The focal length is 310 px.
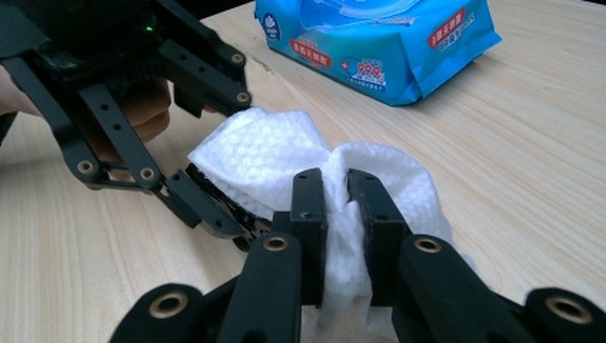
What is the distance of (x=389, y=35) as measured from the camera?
22.1 centimetres

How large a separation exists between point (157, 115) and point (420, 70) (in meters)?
0.183

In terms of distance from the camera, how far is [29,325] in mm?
169

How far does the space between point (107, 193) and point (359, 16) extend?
24.3 centimetres

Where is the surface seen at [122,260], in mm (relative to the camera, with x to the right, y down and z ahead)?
(-111, 55, 190)

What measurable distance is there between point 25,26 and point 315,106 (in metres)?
0.192

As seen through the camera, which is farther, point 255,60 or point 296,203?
point 255,60

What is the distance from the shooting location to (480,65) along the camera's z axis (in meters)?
0.284

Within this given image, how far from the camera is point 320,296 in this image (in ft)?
0.253

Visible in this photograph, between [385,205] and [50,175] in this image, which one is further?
[50,175]

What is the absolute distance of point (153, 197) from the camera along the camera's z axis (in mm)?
221

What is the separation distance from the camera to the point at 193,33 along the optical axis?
15.3 cm

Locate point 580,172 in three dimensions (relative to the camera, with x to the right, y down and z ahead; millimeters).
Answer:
(175, 1, 193)

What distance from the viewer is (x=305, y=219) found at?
0.073 m

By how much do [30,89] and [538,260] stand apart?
0.801 feet

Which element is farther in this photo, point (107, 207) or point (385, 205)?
point (107, 207)

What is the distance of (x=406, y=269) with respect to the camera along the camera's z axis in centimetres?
6.4
